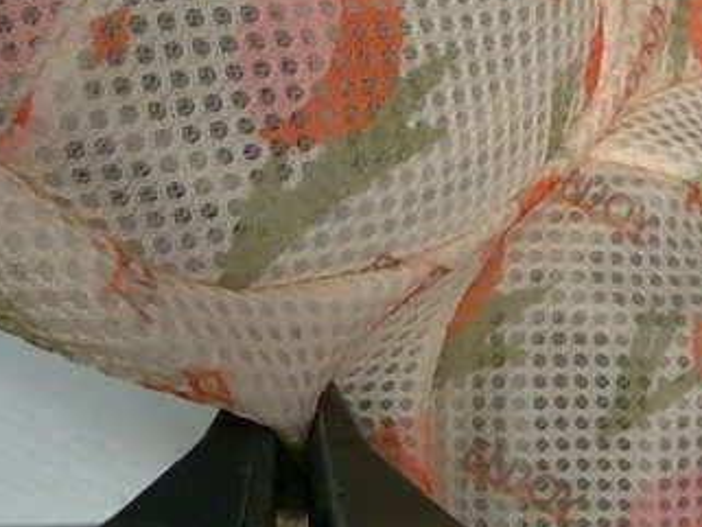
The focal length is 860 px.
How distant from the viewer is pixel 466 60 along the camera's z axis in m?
0.111

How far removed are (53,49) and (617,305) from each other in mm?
93

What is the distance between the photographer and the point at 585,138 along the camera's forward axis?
13.1cm

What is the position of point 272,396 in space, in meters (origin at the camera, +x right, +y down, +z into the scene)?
(-0.010, 0.017, 0.112)

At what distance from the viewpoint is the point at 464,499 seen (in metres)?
0.139

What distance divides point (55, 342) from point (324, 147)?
0.135 ft

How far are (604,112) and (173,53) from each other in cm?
6.5

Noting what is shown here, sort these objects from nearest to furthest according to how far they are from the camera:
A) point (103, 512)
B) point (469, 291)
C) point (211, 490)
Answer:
point (211, 490), point (469, 291), point (103, 512)

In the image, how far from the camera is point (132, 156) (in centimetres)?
10.1

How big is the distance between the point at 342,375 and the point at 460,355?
0.022 meters

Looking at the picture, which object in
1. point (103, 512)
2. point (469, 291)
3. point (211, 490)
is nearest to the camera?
point (211, 490)

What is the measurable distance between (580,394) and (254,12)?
7.9 cm

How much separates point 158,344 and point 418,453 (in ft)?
0.160

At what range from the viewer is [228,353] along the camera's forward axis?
10.8 centimetres

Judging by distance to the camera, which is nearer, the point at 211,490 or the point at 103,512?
the point at 211,490

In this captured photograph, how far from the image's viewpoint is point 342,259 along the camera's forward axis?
0.367 ft

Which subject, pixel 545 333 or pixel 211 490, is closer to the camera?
pixel 211 490

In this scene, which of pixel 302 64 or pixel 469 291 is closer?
pixel 302 64

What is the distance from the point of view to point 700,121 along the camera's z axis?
0.145m

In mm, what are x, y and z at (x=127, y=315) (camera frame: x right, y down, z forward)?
(-27, 6, 103)

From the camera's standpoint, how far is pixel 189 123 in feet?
0.335

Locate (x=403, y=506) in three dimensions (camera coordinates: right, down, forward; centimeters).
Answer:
(0.5, 2.5, 8.8)

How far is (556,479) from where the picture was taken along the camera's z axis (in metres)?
0.140
